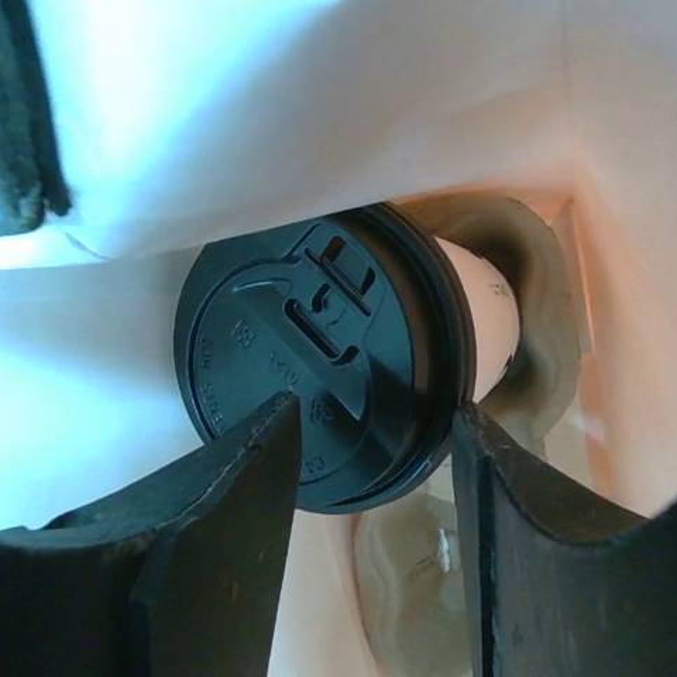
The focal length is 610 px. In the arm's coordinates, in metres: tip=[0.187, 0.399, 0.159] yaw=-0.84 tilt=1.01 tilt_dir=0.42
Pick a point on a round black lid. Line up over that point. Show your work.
Round black lid: pixel (323, 313)
Spot straight below the gripper: (348, 404)
Gap right in the picture ≈ -0.006 m
Gap up in the picture ≈ 0.025 m
Picture right, in the arm's axes = (cos(yaw), sin(yaw)) = (cos(-0.84), sin(-0.84)) = (0.667, -0.745)
Picture up, in the arm's axes = (-sin(yaw), cos(yaw)) = (0.745, 0.667)
Move = gap right × picture right + gap up × picture up = -0.006 × (0.667, -0.745) + 0.025 × (0.745, 0.667) = (0.015, 0.021) m
Target = tip + move = (0.187, 0.399) + (0.015, 0.021) = (0.202, 0.420) m
Distance to move = √(0.015² + 0.021²) = 0.026 m
Lined up before the move (within 0.02 m)? 0.026 ≥ 0.02, so no
